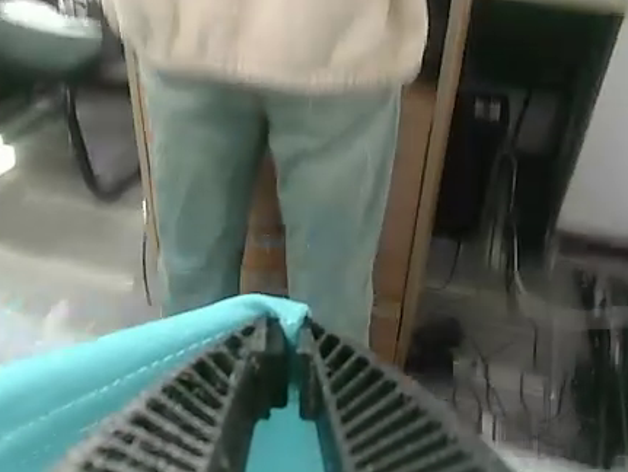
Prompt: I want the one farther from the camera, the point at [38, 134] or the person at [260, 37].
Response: the point at [38, 134]

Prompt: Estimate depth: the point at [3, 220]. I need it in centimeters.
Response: 173 cm

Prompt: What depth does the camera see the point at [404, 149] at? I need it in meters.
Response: 1.16 m

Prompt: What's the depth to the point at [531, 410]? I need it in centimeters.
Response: 132 cm

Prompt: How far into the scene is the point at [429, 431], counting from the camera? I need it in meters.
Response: 0.10 m

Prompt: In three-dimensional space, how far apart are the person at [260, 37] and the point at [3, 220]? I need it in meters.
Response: 1.25 m

